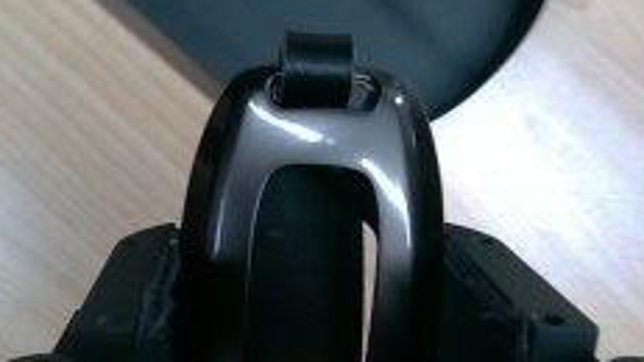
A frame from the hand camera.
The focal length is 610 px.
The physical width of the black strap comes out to 1.0 centimetres.
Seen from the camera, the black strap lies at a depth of 8.8 centimetres.
